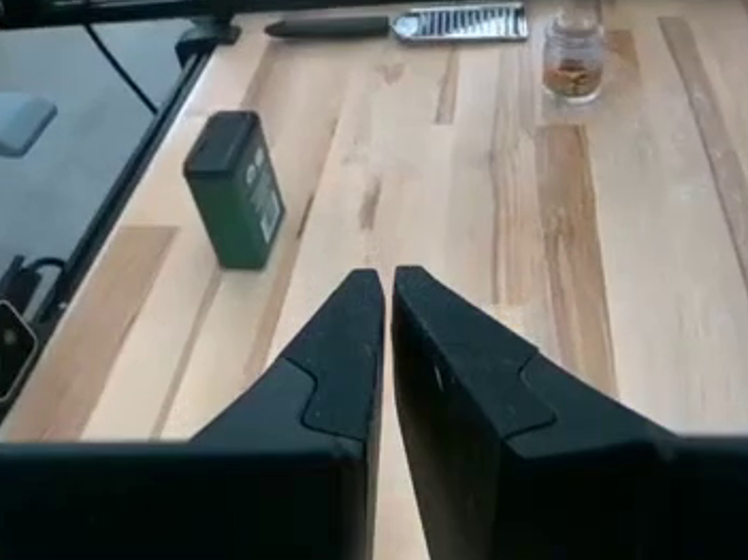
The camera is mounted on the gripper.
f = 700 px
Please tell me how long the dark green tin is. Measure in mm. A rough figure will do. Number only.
97
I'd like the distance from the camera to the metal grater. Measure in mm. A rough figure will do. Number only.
608
